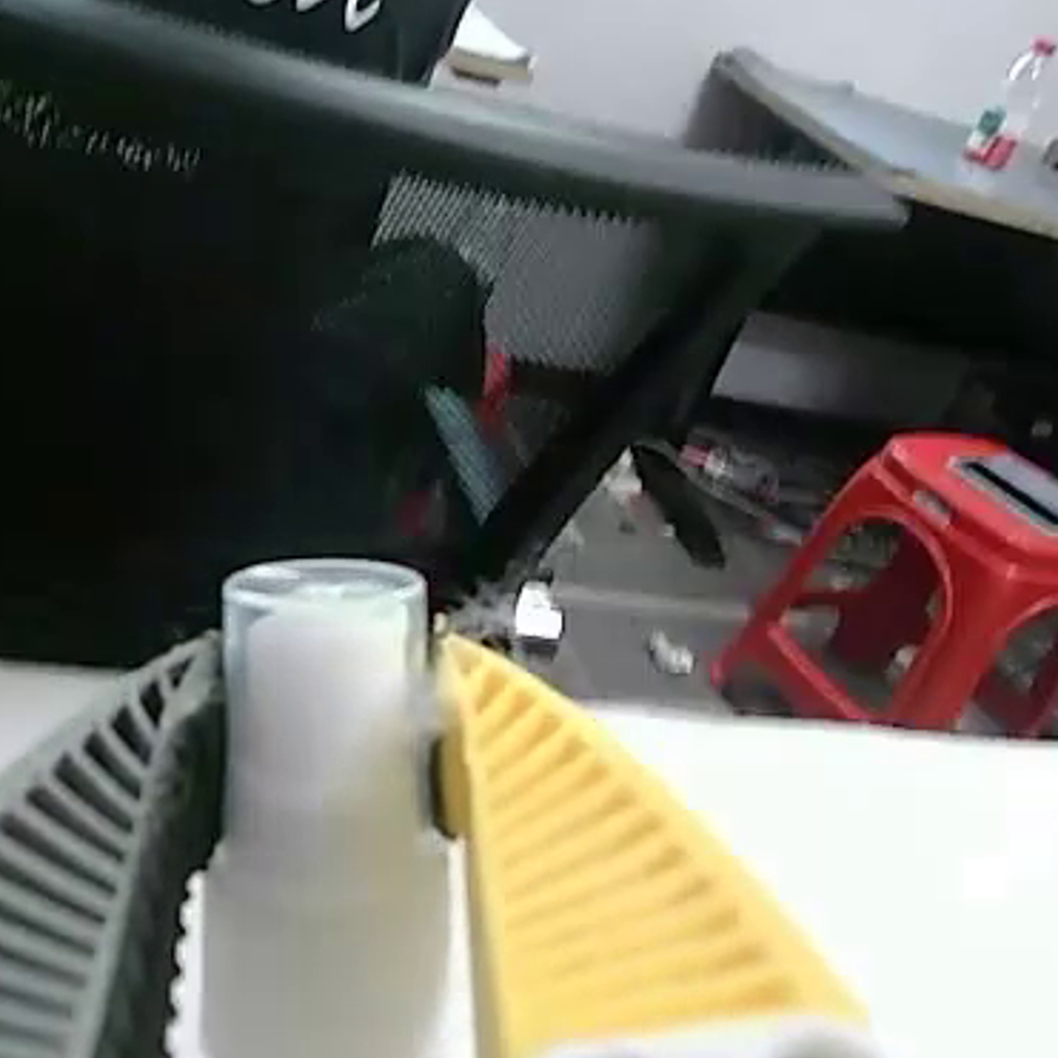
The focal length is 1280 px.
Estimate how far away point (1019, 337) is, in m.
2.406
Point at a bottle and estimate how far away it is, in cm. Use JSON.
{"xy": [999, 129], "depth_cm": 183.9}
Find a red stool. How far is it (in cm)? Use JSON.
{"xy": [1005, 548], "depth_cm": 153.9}
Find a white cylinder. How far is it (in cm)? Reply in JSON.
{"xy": [326, 885], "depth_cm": 12.3}
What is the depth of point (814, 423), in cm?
259.8
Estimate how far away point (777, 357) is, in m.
2.515
